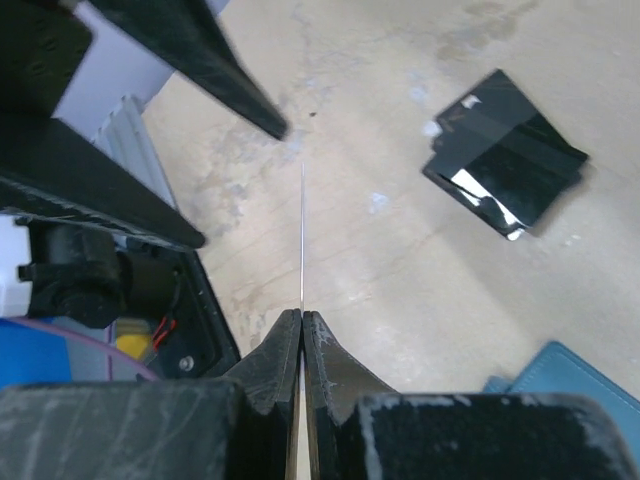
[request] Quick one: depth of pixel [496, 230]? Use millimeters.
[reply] 287 mm
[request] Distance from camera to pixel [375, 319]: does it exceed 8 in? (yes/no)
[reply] yes
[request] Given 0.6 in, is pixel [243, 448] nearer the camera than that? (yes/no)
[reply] no
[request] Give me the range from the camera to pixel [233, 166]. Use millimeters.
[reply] 444 mm
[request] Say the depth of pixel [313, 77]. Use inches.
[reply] 16.1 in
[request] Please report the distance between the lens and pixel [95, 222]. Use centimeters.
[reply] 14.0 cm
